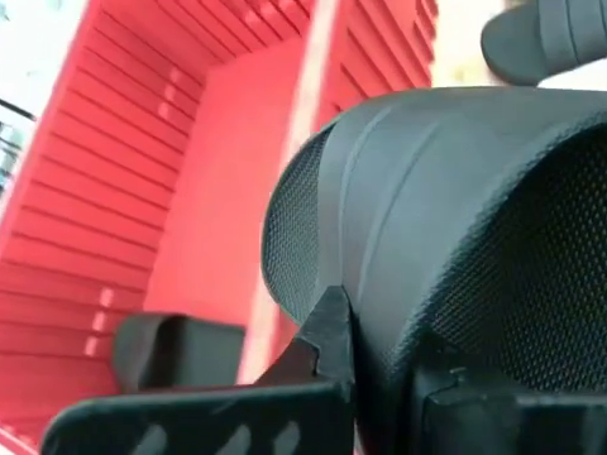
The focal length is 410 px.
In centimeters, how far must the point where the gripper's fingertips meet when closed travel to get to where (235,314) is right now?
39.2

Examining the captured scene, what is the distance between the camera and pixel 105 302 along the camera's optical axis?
1.779ft

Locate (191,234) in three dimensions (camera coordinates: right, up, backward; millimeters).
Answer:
(-154, -10, -574)

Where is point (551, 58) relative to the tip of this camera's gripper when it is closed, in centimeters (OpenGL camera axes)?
(19.0, 16.0, -21.9)

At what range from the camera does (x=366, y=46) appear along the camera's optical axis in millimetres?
298

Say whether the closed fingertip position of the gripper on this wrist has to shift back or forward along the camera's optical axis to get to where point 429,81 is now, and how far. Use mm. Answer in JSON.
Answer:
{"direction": "forward", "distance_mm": 310}

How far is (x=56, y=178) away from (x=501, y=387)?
0.55 m

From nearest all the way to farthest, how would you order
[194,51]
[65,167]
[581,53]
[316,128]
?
[316,128]
[581,53]
[65,167]
[194,51]

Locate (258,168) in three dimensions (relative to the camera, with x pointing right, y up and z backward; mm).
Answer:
(-58, 76, -537)

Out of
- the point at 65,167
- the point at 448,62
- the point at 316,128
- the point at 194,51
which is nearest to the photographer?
the point at 316,128

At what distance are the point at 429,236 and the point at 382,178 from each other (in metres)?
0.02

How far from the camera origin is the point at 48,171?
49.4 centimetres

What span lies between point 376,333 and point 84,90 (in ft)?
1.85

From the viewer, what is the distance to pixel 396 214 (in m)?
0.08

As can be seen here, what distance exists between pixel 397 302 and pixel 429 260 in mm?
10

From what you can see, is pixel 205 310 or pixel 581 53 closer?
pixel 581 53

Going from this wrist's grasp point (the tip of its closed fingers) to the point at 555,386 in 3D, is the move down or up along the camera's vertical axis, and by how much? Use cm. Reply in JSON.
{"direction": "down", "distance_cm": 2.9}

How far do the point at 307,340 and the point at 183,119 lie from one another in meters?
0.62

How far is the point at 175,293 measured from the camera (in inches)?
21.81

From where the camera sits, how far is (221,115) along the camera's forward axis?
621 millimetres

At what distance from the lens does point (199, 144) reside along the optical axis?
63.0 centimetres

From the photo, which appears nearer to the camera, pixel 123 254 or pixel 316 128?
pixel 316 128

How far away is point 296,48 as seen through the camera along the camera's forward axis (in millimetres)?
572

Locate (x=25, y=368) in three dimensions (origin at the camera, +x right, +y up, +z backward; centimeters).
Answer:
(-31.0, -15.8, -46.7)

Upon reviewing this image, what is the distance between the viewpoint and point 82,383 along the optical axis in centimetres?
51.1
